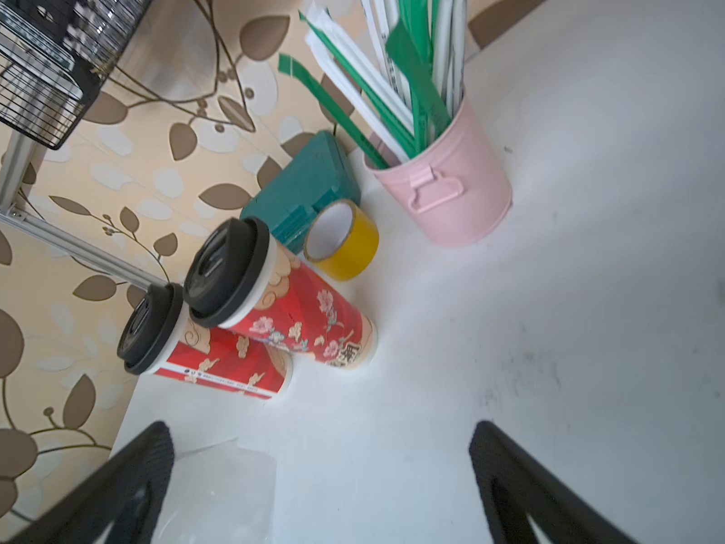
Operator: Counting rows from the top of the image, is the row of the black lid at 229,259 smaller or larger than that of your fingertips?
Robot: Smaller
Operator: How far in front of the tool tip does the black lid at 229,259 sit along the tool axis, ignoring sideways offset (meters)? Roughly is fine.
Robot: 0.12 m
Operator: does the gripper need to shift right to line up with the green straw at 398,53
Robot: Yes
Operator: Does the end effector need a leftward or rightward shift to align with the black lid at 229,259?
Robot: Left
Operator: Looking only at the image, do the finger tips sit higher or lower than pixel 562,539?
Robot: Higher
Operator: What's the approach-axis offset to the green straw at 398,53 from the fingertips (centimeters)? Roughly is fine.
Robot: 14 cm
